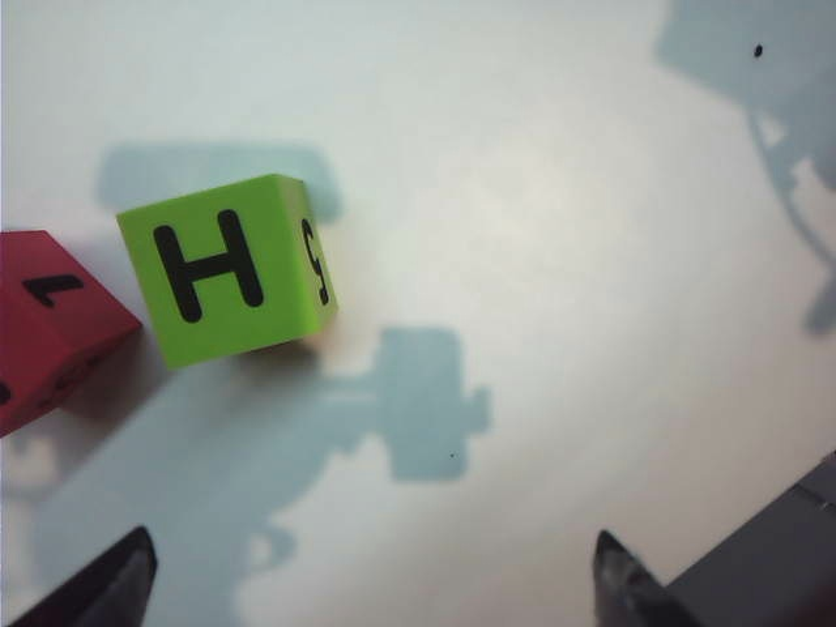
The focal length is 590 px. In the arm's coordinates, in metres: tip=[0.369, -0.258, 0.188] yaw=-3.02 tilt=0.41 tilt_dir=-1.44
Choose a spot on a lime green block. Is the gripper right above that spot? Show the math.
Lime green block: at (227, 257)
Going straight down, the gripper lands at: (407, 372)
Error right in the image ≈ -0.054 m
Error up in the image ≈ 0.045 m
Image right, in the arm's axes = (cos(yaw), sin(yaw)) = (cos(-3.02), sin(-3.02)) = (-0.993, -0.121)
Image up, in the arm's axes = (-sin(yaw), cos(yaw)) = (0.121, -0.993)
Move = error right × image right + error up × image up = -0.054 × (-0.993, -0.121) + 0.045 × (0.121, -0.993) = (0.059, -0.038) m
New position = tip + move = (0.369, -0.258) + (0.059, -0.038) = (0.428, -0.296) m
Length of the move = √(0.059² + (-0.038)²) = 0.070 m
Lined up (within 0.02 m)? 0.070 ≥ 0.02, so no
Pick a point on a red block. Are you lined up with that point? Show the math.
Red block: at (62, 320)
Going straight down, the gripper lands at: (407, 372)
Error right in the image ≈ -0.111 m
Error up in the image ≈ 0.024 m
Image right, in the arm's axes = (cos(yaw), sin(yaw)) = (cos(-3.02), sin(-3.02)) = (-0.993, -0.121)
Image up, in the arm's axes = (-sin(yaw), cos(yaw)) = (0.121, -0.993)
Move = error right × image right + error up × image up = -0.111 × (-0.993, -0.121) + 0.024 × (0.121, -0.993) = (0.113, -0.010) m
New position = tip + move = (0.369, -0.258) + (0.113, -0.010) = (0.482, -0.268) m
Length of the move = √(0.113² + (-0.010)²) = 0.113 m
Lined up (within 0.02 m)? 0.113 ≥ 0.02, so no
